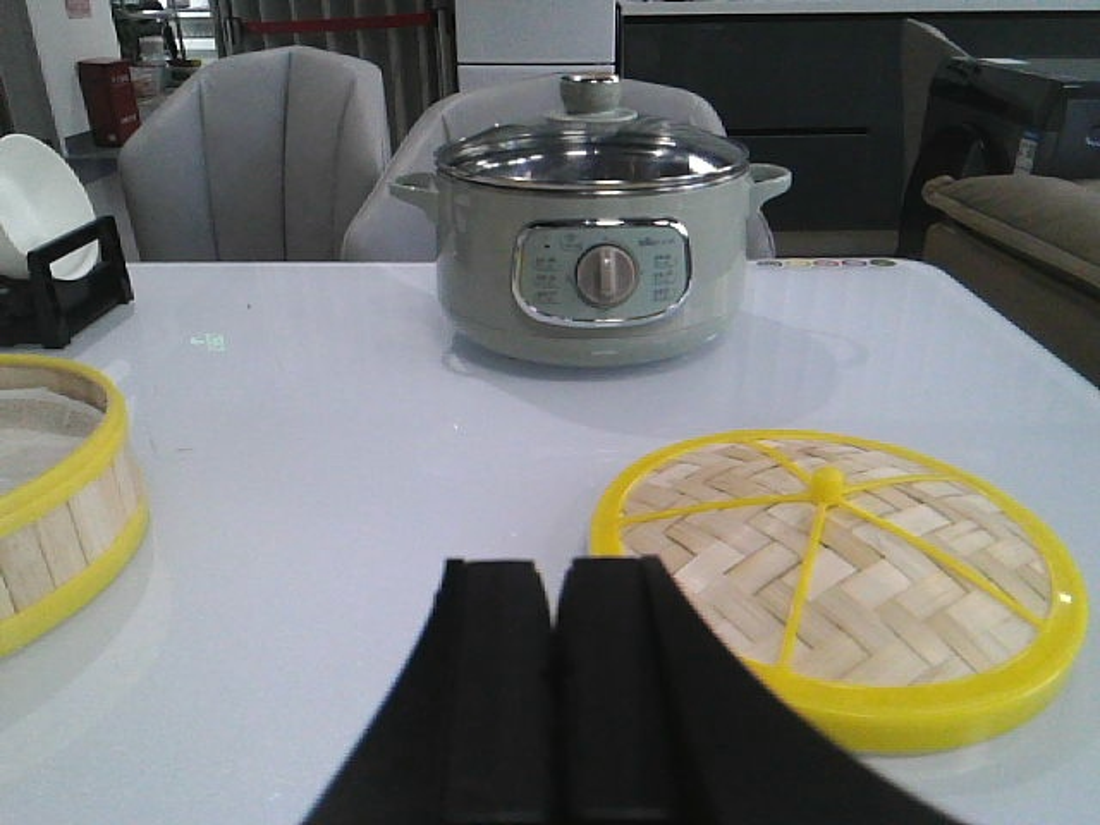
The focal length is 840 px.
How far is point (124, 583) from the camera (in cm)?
41.2
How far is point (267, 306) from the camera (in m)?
0.76
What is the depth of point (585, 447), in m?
0.53
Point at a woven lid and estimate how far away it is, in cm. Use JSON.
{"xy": [896, 597], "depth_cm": 34.9}
